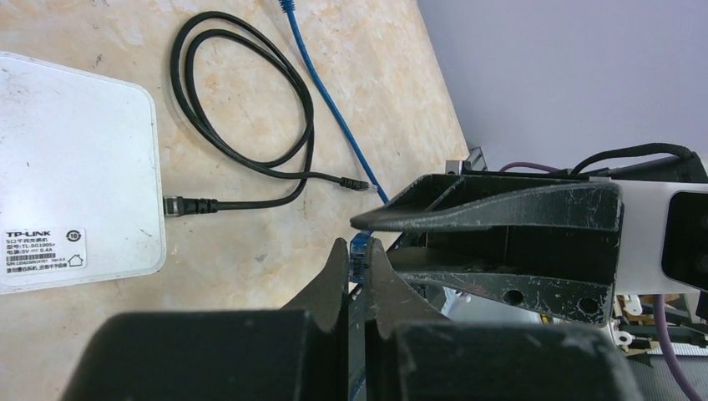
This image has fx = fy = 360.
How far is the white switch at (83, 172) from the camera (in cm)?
17.4
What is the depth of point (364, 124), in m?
0.420
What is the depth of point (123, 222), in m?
0.177
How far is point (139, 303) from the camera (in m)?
0.195
